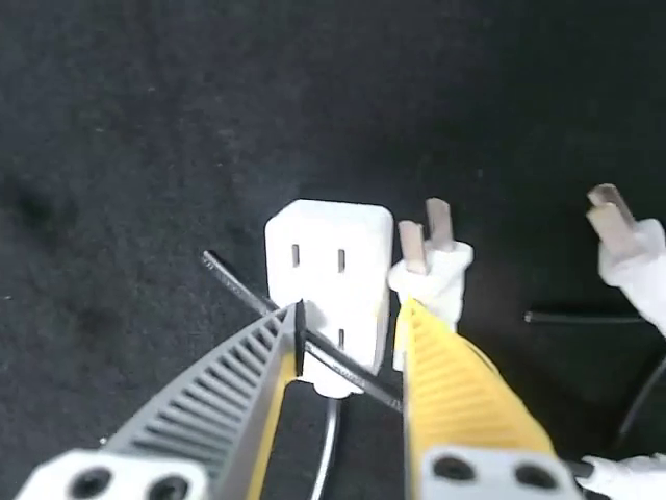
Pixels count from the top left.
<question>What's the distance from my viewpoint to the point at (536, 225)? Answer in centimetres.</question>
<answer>12.7 centimetres.</answer>
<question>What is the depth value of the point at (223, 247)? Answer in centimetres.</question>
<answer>13.2 centimetres.</answer>
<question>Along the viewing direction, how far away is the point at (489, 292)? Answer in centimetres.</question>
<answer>13.4 centimetres.</answer>
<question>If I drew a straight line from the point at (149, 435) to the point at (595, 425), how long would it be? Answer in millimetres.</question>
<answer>135 millimetres.</answer>
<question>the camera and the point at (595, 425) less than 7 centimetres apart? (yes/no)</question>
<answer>No.</answer>
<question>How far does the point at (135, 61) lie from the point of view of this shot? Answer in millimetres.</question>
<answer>116 millimetres.</answer>
